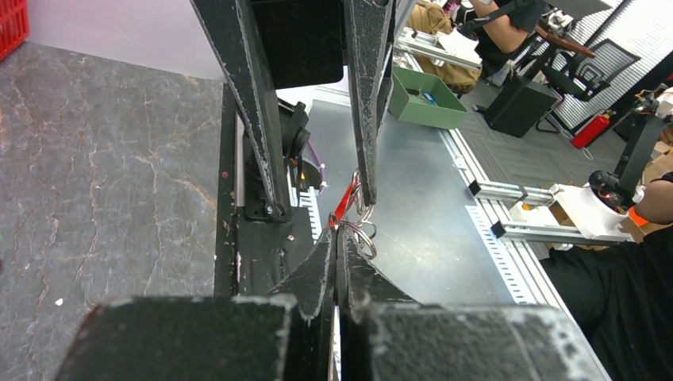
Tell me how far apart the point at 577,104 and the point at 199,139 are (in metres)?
4.173

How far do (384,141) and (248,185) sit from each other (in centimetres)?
35.3

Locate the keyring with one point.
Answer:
(346, 200)

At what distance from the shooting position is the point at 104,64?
604 millimetres

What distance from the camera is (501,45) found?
127.1 cm

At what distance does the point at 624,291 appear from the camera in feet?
2.521

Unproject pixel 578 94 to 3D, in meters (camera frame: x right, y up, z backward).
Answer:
(2.314, 0.942, -3.314)

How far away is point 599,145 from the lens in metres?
3.766

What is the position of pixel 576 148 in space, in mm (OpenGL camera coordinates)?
(2468, 455, -3574)

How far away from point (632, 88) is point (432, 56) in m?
3.169

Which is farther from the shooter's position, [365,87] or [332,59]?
[332,59]

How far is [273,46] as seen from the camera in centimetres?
16.5

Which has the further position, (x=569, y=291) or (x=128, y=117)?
(x=569, y=291)

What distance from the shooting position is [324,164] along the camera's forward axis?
0.621 metres

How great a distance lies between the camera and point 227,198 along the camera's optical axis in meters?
0.514

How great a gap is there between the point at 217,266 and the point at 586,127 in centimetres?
414.4

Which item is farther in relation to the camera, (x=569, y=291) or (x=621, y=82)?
(x=621, y=82)

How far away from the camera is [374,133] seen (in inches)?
5.41
